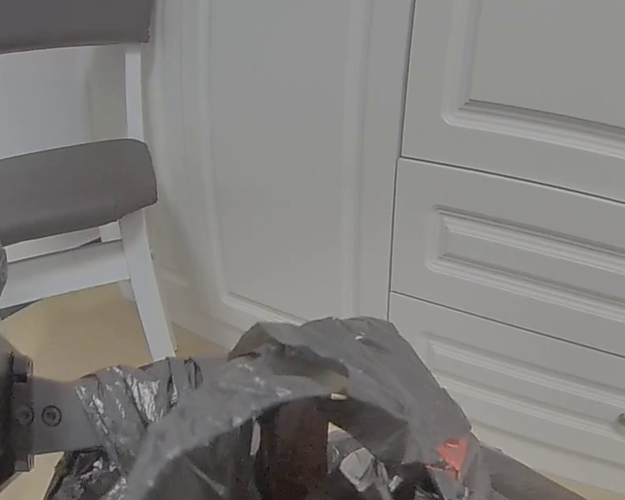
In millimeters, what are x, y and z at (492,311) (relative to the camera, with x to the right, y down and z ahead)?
(221, 75, 477)

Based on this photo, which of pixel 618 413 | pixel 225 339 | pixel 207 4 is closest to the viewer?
pixel 618 413

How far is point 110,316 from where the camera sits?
1030mm

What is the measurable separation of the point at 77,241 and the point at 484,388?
0.521m

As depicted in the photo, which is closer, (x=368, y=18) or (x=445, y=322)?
(x=368, y=18)

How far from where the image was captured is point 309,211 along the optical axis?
60.5 centimetres

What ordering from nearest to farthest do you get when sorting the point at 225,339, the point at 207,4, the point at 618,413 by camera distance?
1. the point at 618,413
2. the point at 207,4
3. the point at 225,339

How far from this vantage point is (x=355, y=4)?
1.508 feet

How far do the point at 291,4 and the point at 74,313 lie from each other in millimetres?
907

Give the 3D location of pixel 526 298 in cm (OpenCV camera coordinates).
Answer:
(25.0, 5.5, 44.2)

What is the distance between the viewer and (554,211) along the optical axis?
15.36 inches

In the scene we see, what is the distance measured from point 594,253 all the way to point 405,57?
12.03 inches

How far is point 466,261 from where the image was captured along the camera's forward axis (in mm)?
477

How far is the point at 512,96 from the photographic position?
38.4cm

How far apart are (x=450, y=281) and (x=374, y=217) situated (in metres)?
0.129

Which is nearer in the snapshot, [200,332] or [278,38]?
[278,38]

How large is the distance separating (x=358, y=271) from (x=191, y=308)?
462 millimetres

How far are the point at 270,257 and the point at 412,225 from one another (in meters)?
0.266

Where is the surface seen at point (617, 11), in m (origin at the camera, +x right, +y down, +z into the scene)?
(0.266, -0.240, 0.293)

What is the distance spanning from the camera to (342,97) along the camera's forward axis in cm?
51.0

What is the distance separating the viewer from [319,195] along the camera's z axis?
58.3 cm

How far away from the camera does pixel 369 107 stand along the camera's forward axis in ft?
1.612

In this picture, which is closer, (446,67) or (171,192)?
(446,67)
